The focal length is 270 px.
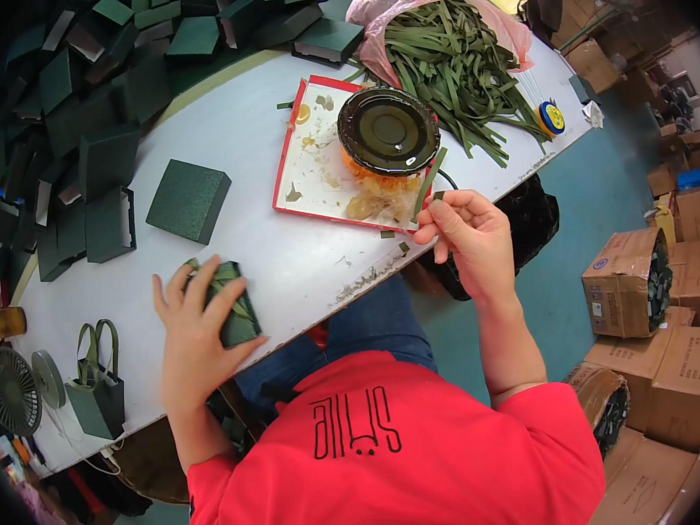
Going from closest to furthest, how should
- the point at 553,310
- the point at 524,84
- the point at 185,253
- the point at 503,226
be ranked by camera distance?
the point at 503,226, the point at 185,253, the point at 524,84, the point at 553,310

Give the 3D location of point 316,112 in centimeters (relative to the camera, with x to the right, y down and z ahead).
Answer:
(-4.8, -20.6, 32.7)

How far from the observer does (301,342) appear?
1.661 feet

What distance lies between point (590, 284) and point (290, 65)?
1.751 metres

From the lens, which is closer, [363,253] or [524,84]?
[363,253]

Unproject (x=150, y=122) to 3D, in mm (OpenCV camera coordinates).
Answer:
(-321, -222, 295)

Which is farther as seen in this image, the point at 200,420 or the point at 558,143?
the point at 558,143

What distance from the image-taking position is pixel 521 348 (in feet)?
0.861

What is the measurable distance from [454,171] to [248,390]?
52.3 cm

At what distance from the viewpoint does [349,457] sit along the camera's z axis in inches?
7.38

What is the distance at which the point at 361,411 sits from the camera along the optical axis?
0.243 meters

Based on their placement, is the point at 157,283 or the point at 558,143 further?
the point at 558,143

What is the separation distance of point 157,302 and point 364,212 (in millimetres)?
272

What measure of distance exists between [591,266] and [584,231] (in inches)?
9.32

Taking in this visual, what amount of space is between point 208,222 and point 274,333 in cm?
16.2

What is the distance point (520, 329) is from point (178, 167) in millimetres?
463

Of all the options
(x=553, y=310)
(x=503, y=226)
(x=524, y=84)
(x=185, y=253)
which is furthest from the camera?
(x=553, y=310)

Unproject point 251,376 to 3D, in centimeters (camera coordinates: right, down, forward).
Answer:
(-18.4, 21.1, 44.4)

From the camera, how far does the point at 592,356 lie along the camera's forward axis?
1.068m

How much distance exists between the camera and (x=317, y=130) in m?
0.329

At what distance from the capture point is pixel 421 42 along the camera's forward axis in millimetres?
303

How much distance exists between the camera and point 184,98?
314 mm

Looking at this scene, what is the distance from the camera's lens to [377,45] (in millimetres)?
298
